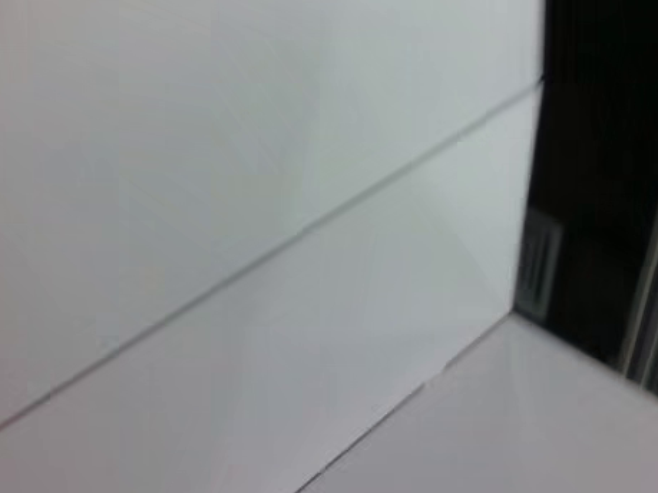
Prompt: Depth estimate for the spot at (592,303), please. Roughly is fine.
Response: 257 cm

Prompt: Tell me which of the spot at (244,443) and the spot at (647,314) sits nearer to the lens.
Response: the spot at (244,443)

Prompt: Which of the spot at (516,227) or the spot at (373,288) is the shorter distance from the camera?
Response: the spot at (373,288)

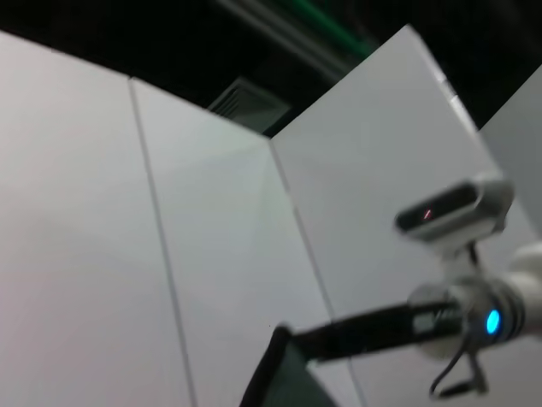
Prompt: Depth estimate for the spot at (304,296), please. Roughly is fine.
Response: 92 cm

Prompt: Tell me which of the spot at (325,294) and the spot at (519,91) sits nearer to the lens.
Response: the spot at (325,294)

Prompt: Which of the spot at (208,58) or the spot at (495,44) is the shorter distance from the camera?
Response: the spot at (208,58)

